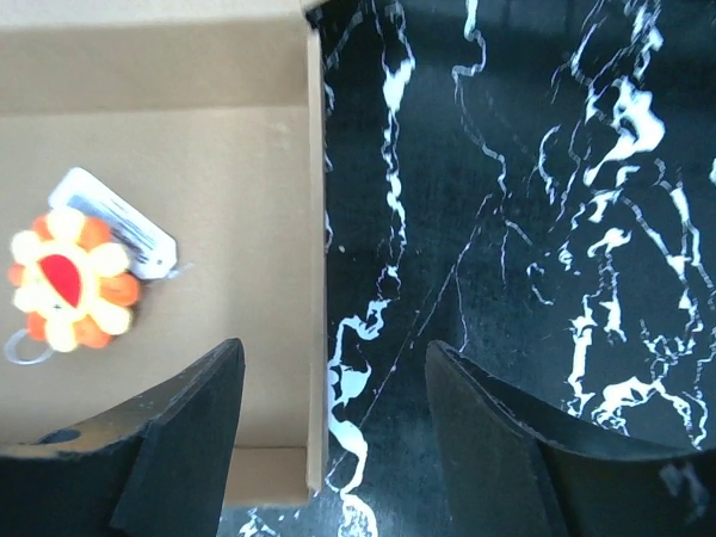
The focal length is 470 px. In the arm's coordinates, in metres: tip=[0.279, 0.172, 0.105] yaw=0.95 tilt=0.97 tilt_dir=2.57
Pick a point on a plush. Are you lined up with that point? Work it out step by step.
Plush: pixel (75, 292)
Going straight down, the gripper lands at: (348, 347)
Offset right in the image ≈ -0.128 m
Offset up in the image ≈ 0.028 m
Image right, in the arm's axes = (cos(yaw), sin(yaw)) = (cos(0.95), sin(0.95)) = (0.582, 0.813)
Image up, in the arm's axes = (-sin(yaw), cos(yaw)) = (-0.813, 0.582)
Move = offset right · image right + offset up · image up = -0.128 · (0.582, 0.813) + 0.028 · (-0.813, 0.582) = (-0.097, -0.088) m
New position = tip + move = (0.279, 0.172) + (-0.097, -0.088) = (0.182, 0.084) m
Length of the move = √((-0.097)² + (-0.088)²) = 0.131 m
Lined up (within 0.02 m)? 0.131 ≥ 0.02, so no
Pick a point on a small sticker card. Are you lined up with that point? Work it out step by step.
Small sticker card: pixel (80, 191)
Going straight down, the gripper lands at: (348, 347)
Offset right in the image ≈ -0.141 m
Offset up in the image ≈ 0.084 m
Image right, in the arm's axes = (cos(yaw), sin(yaw)) = (cos(0.95), sin(0.95)) = (0.582, 0.813)
Image up, in the arm's axes = (-sin(yaw), cos(yaw)) = (-0.813, 0.582)
Move = offset right · image right + offset up · image up = -0.141 · (0.582, 0.813) + 0.084 · (-0.813, 0.582) = (-0.150, -0.066) m
New position = tip + move = (0.279, 0.172) + (-0.150, -0.066) = (0.129, 0.106) m
Length of the move = √((-0.150)² + (-0.066)²) = 0.164 m
Lined up (within 0.02 m)? 0.164 ≥ 0.02, so no
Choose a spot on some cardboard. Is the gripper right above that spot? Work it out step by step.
Cardboard: pixel (184, 102)
Going straight down, the gripper lands at: (348, 347)
Offset right in the image ≈ -0.084 m
Offset up in the image ≈ 0.128 m
Image right, in the arm's axes = (cos(yaw), sin(yaw)) = (cos(0.95), sin(0.95)) = (0.582, 0.813)
Image up, in the arm's axes = (-sin(yaw), cos(yaw)) = (-0.813, 0.582)
Move = offset right · image right + offset up · image up = -0.084 · (0.582, 0.813) + 0.128 · (-0.813, 0.582) = (-0.153, 0.006) m
New position = tip + move = (0.279, 0.172) + (-0.153, 0.006) = (0.126, 0.178) m
Length of the move = √((-0.153)² + 0.006²) = 0.153 m
Lined up (within 0.02 m)? 0.153 ≥ 0.02, so no
